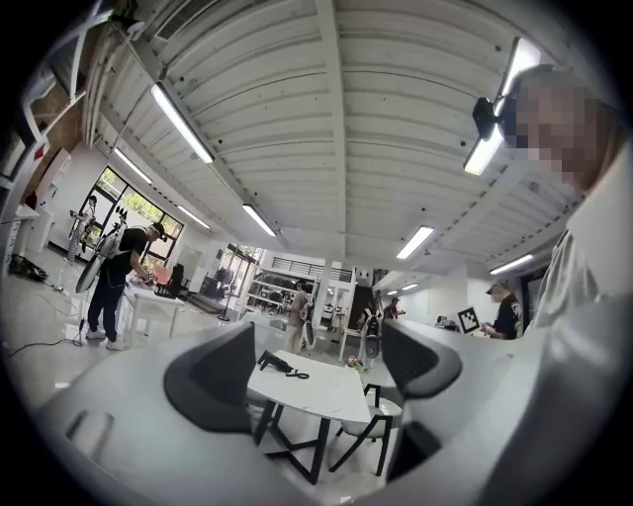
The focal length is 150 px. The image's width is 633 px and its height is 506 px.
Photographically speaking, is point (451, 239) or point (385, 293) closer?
point (451, 239)

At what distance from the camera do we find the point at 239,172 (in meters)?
2.200

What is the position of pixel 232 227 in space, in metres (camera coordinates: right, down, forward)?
(-3.009, -0.805, 4.700)

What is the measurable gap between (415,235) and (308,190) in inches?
73.79

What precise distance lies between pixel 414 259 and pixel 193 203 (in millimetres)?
6280

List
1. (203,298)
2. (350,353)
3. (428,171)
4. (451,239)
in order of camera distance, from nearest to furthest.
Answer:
1. (428,171)
2. (451,239)
3. (350,353)
4. (203,298)

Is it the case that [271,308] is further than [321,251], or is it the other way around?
[321,251]

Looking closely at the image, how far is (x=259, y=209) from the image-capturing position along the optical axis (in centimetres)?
323.6

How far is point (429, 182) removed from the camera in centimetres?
158.2

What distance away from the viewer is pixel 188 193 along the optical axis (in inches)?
116.57

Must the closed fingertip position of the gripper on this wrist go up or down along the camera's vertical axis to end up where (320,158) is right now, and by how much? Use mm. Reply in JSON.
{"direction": "up", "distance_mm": 1247}

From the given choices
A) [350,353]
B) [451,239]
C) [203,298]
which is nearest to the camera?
[451,239]

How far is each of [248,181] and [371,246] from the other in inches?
123.92

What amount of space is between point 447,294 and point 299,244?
4.846m

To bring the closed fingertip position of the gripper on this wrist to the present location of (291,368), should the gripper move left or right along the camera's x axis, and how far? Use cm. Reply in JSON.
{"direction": "left", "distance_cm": 19.7}

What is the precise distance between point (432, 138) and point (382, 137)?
54.0 centimetres

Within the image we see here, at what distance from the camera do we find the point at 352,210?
2.596 meters

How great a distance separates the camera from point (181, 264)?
13.432ft

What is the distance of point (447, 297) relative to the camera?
3.461 m

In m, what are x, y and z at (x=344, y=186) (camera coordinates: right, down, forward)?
(0.327, -0.847, 1.837)

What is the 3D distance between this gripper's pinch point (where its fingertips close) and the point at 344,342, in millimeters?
3802

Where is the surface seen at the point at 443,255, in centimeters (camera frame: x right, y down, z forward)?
(312.5, 11.6, 311.3)

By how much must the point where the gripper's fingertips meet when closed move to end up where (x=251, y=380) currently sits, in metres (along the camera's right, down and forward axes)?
(-0.378, 0.658, 0.503)

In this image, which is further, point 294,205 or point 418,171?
point 294,205

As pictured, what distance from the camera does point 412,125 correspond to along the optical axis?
104.3 centimetres

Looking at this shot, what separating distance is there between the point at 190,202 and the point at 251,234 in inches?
87.36

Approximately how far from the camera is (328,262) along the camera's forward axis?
14.889 feet
